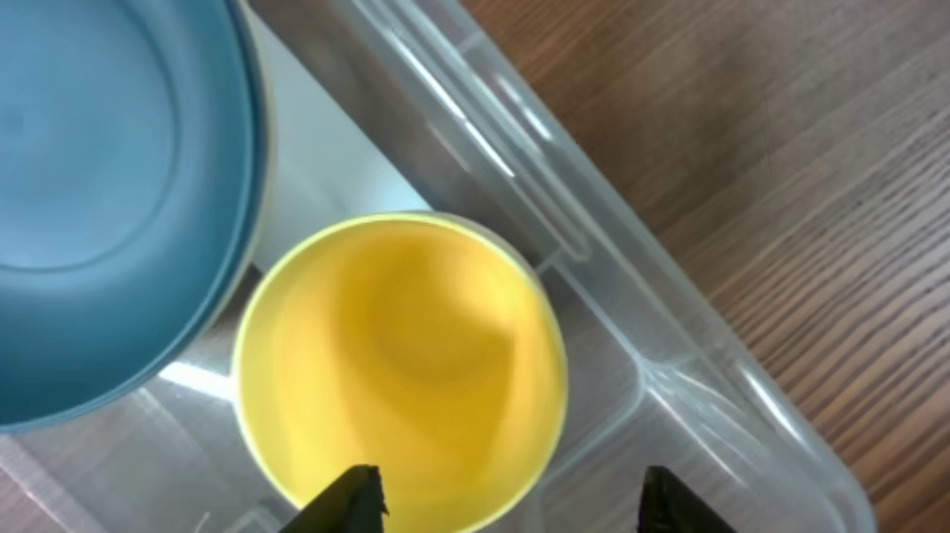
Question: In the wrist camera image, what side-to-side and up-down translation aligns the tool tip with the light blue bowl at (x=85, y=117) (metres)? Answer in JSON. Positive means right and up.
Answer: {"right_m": -0.16, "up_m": 0.02}

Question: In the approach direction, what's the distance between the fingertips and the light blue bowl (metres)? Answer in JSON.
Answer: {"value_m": 0.16}

